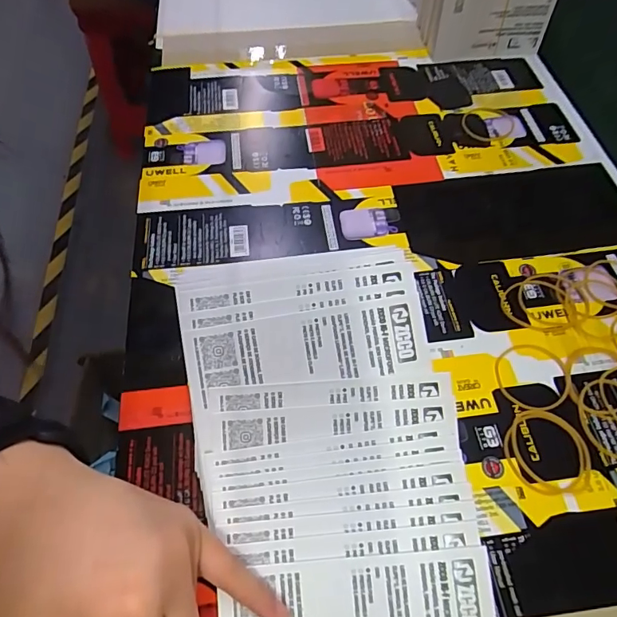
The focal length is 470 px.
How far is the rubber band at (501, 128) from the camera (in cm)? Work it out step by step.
Endpoints: (461, 126), (514, 126)
Actual size ≈ 4.9 cm
Apparent size = 514 - 461 = 53 px
Depth = focal length * actual size / apparent size = 470 * 4.9 / 53 = 43.5 cm
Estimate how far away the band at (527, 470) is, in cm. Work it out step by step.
Endpoints: (546, 409), (546, 493)
Actual size ≈ 4.9 cm
Apparent size = 493 - 409 = 84 px
Depth = focal length * actual size / apparent size = 470 * 4.9 / 84 = 27.4 cm
